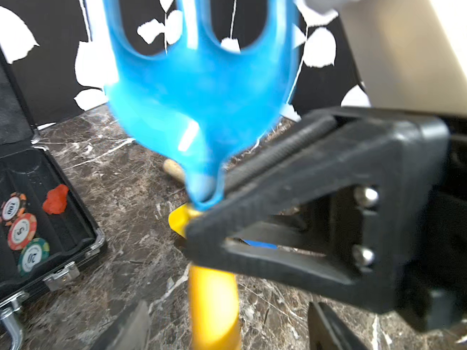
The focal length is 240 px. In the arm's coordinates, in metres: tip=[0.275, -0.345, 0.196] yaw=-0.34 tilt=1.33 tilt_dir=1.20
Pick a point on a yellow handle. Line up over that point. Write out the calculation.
Yellow handle: at (214, 321)
Spot straight below the gripper: (226, 315)
Offset right in the image ≈ -0.005 m
Offset up in the image ≈ -0.002 m
Image right, in the arm's axes = (cos(yaw), sin(yaw)) = (cos(-0.34), sin(-0.34)) = (0.943, -0.333)
Image up, in the arm's axes = (-sin(yaw), cos(yaw)) = (0.333, 0.943)
Move = offset right × image right + offset up × image up = -0.005 × (0.943, -0.333) + (-0.002) × (0.333, 0.943) = (-0.005, 0.000) m
New position = tip + move = (0.275, -0.345) + (-0.005, 0.000) = (0.270, -0.345) m
Length of the move = √((-0.005)² + 0.000²) = 0.005 m
Lined up to begin with (within 0.02 m)? 0.005 < 0.02, so yes
